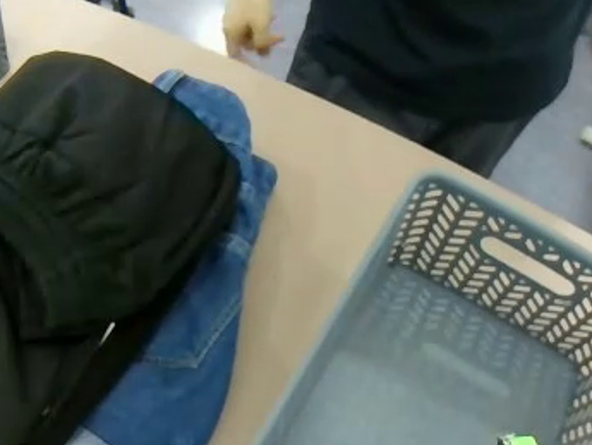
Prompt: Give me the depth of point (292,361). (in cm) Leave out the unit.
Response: 48.9

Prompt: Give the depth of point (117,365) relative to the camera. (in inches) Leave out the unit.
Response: 16.4

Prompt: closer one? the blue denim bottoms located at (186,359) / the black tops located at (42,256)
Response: black tops

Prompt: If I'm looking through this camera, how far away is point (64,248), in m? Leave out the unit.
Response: 0.376

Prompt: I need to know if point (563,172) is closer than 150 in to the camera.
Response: yes

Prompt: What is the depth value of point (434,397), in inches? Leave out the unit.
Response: 18.9

